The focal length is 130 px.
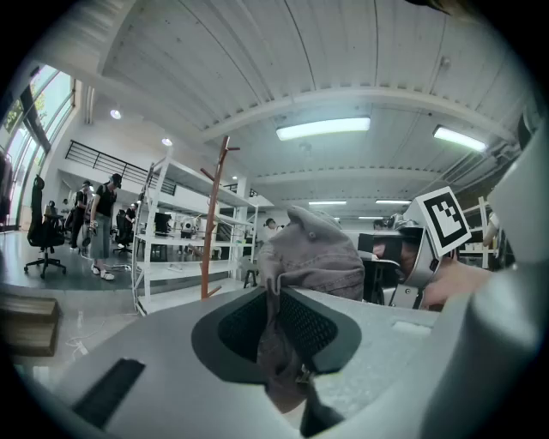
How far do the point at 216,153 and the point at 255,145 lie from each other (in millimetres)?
805

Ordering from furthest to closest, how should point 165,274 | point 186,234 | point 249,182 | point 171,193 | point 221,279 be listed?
point 171,193
point 186,234
point 249,182
point 221,279
point 165,274

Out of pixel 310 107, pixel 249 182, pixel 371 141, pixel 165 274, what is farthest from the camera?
pixel 249 182

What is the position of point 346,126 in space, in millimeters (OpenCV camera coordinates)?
(898, -1166, 1283)

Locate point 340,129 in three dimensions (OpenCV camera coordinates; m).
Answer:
(0.830, -1.157, 1.346)

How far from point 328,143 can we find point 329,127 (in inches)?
33.06

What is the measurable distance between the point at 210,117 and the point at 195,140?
47.9cm

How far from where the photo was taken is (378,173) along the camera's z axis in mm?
2535

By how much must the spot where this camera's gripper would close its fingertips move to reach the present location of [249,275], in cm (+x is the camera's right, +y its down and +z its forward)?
(-45.5, 92.5, 202.2)

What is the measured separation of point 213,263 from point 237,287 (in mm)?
674

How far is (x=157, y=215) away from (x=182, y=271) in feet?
7.183

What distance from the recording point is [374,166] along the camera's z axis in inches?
97.47

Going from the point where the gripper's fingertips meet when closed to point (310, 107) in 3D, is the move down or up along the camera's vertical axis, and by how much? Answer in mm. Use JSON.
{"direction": "up", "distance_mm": 1587}

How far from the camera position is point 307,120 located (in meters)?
1.644

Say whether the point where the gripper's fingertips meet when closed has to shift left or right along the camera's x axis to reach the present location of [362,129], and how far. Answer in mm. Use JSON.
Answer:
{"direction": "right", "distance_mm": 1109}

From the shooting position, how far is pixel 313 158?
260.3cm

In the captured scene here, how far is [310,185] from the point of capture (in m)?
3.940

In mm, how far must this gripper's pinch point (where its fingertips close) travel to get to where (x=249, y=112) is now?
2120

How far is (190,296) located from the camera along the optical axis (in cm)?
159.7

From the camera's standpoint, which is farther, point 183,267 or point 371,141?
point 371,141

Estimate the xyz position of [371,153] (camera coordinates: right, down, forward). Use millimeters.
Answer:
(1959, -1335, 2089)

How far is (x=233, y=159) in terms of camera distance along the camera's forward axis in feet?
9.260

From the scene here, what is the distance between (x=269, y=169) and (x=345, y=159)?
1.839 m

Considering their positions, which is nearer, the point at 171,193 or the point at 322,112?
the point at 322,112

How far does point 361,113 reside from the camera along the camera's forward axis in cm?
129.8

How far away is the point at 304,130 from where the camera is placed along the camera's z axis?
1.479 metres

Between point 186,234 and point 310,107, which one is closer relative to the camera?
point 310,107
